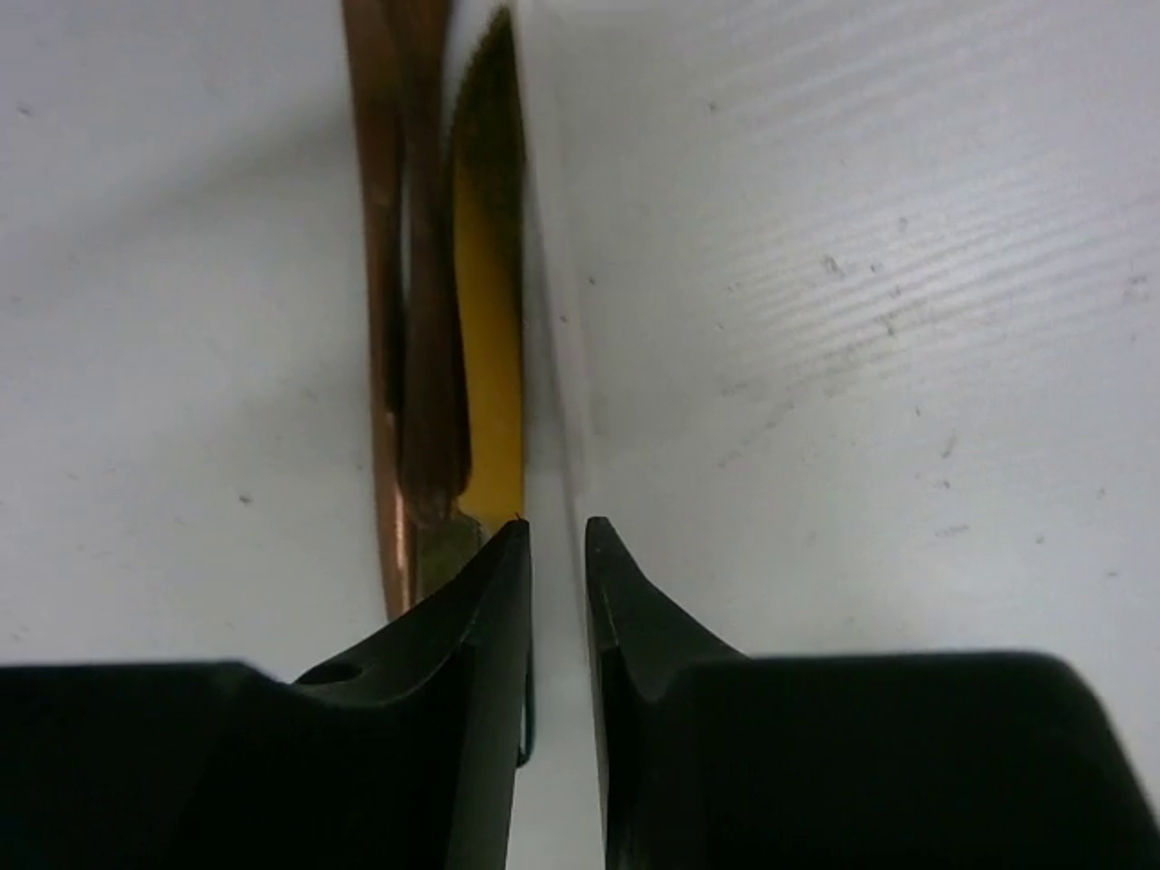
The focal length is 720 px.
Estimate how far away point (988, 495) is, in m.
0.16
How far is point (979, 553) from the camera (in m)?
0.17
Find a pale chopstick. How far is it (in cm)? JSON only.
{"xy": [550, 272], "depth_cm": 13.9}
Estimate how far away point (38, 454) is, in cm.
17.3
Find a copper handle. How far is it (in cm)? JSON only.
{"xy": [386, 272], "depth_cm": 13.9}
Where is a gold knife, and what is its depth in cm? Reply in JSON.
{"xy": [486, 272], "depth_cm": 13.9}
